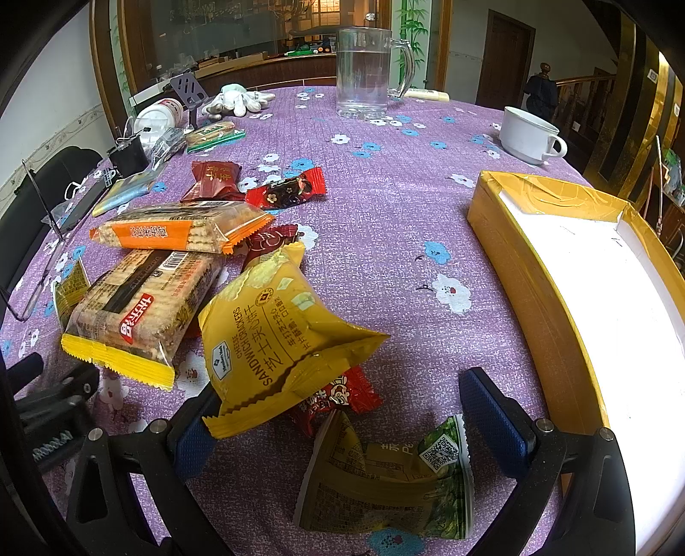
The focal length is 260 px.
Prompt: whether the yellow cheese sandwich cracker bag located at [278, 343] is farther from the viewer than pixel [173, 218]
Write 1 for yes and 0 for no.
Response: 0

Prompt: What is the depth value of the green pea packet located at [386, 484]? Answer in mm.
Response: Roughly 75 millimeters.

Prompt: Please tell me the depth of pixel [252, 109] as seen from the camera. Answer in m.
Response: 0.352 meters or so.

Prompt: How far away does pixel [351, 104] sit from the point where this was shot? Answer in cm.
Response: Depth: 31.5 centimeters.

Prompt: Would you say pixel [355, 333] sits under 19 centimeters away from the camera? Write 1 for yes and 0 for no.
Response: 1

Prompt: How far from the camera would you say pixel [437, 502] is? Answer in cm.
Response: The depth is 6.7 centimeters.

